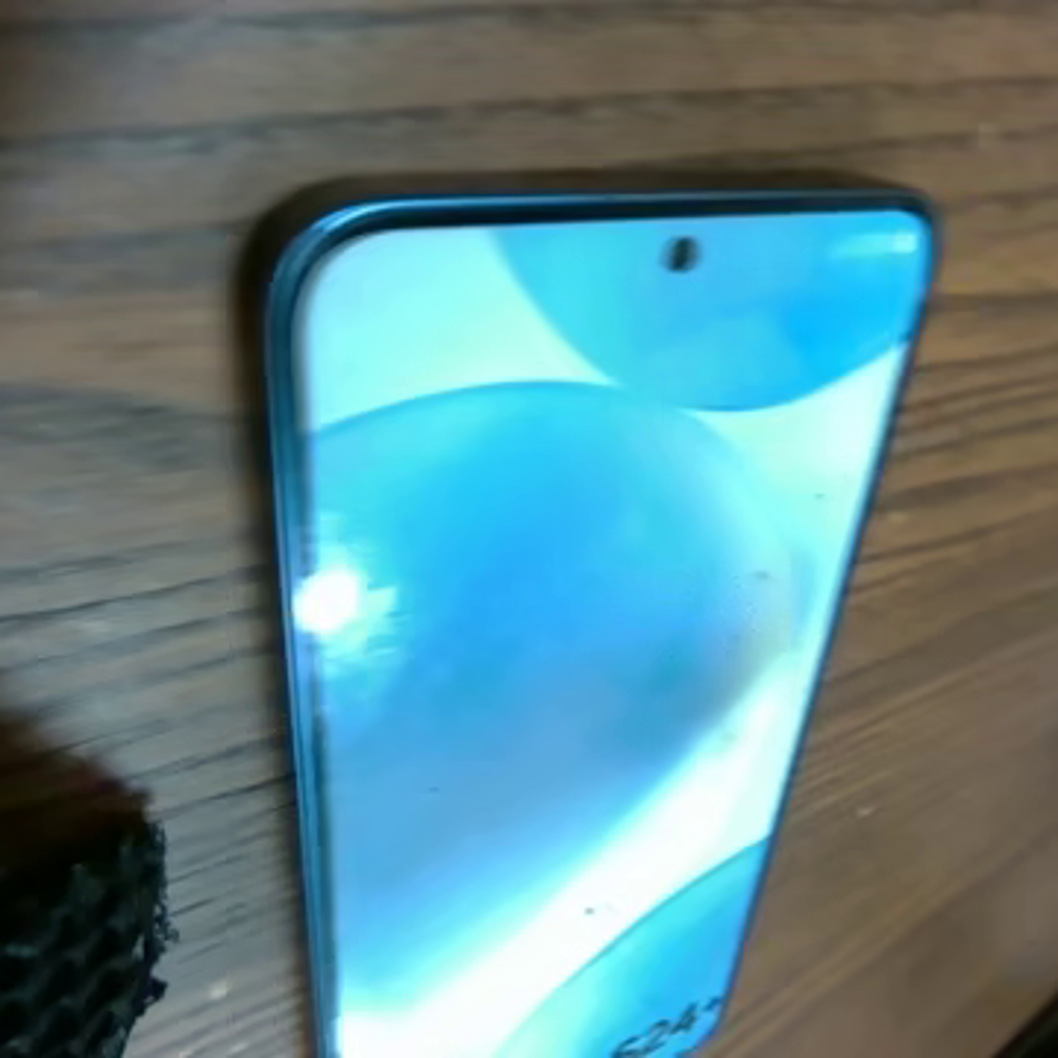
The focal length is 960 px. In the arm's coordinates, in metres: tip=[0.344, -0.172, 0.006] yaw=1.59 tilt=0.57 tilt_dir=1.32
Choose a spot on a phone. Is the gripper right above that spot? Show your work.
Phone: at (586, 371)
Where the gripper would land: (514, 753)
Offset right in the image: about 0.010 m
Offset up in the image: about 0.044 m
Image right, in the arm's axes = (cos(yaw), sin(yaw)) = (cos(1.59), sin(1.59)) = (-0.019, 1.000)
Image up, in the arm's axes = (-sin(yaw), cos(yaw)) = (-1.000, -0.019)
Move = offset right * image right + offset up * image up = 0.010 * (-0.019, 1.000) + 0.044 * (-1.000, -0.019) = (-0.044, 0.009) m
Goal = tip + move = (0.344, -0.172) + (-0.044, 0.009) = (0.300, -0.163) m
Distance to move = sqrt((-0.044)^2 + 0.009^2) = 0.045 m
Lined up (within 0.02 m)? 0.045 >= 0.02, so no
